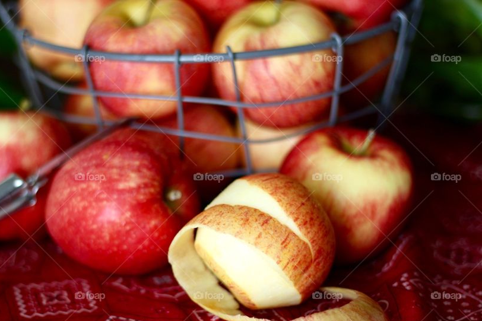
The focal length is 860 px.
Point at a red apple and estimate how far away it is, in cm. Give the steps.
Pixel: (120, 203)
Opposite edges: (62, 249), (177, 158)
Apparent size = √((177 − 62)² + (249 − 158)²) = 147 px
Physical size ≈ 7.6 cm
Depth = focal length × physical size / apparent size = 860 × 7.6 / 147 = 44.5 cm
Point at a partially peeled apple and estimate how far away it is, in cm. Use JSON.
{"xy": [270, 266], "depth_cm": 39.7}
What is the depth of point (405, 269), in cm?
43.7
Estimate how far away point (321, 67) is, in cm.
46.8
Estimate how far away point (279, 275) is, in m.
0.40
